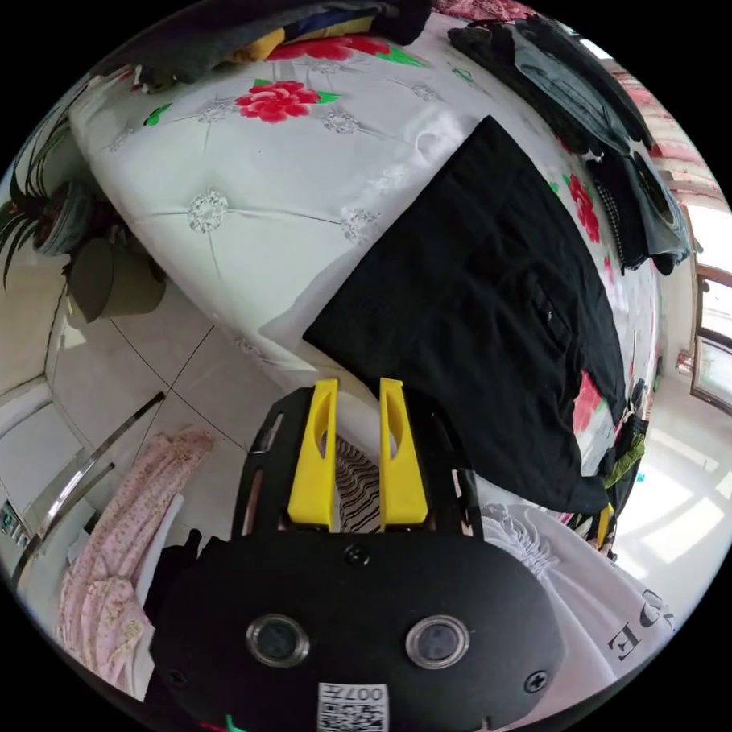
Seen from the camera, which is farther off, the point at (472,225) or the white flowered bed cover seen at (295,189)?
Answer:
the point at (472,225)
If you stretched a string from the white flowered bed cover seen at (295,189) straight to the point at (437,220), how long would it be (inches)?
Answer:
approx. 5.3 in
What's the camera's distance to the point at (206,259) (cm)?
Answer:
approx. 15.0 cm
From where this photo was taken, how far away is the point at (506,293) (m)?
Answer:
approx. 0.228 m
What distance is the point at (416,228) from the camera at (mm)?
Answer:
approx. 190 mm
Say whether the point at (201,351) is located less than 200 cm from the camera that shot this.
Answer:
yes
